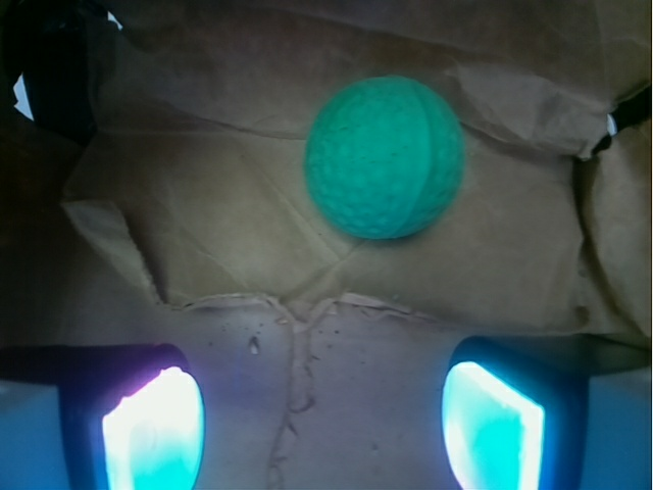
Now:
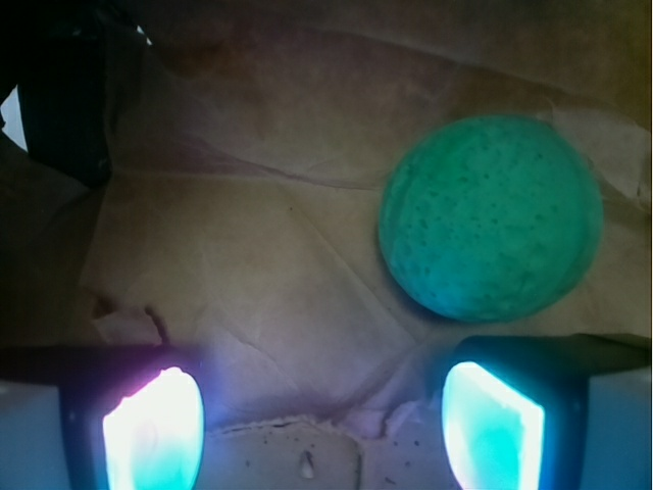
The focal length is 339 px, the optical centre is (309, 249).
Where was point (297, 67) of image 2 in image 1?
[239, 40]
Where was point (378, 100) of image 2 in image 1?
[308, 64]
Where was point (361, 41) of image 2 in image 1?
[289, 16]
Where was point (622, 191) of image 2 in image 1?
[522, 133]
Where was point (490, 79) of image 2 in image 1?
[399, 42]
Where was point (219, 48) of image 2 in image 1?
[175, 28]
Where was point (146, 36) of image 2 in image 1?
[117, 22]
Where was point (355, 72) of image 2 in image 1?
[287, 42]
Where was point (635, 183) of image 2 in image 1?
[531, 126]
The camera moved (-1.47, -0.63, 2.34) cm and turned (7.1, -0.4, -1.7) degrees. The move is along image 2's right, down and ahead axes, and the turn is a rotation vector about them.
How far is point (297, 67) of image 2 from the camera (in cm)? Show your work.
Match in image 1: (239, 40)
Lens distortion: too large to triangulate
Estimated depth ≈ 7.4 cm
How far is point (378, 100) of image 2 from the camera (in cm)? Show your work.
Match in image 1: (308, 64)
Lens distortion: small
Corrected for the turn = (308, 64) rotated by (-7.1, 0.4, 1.7) degrees = (315, 115)
Disparity in x = 315 - 378 = -63 px
Pixels from centre = 315 - 309 = 6 px
Depth = (focal length × move right - pixels from centre × move ahead) / disparity = (339 × (-1.47) - 6 × 2.34) / (-63) = (-498.33 - 14.04) / (-63) = -512.37 / (-63) = 8.1 cm
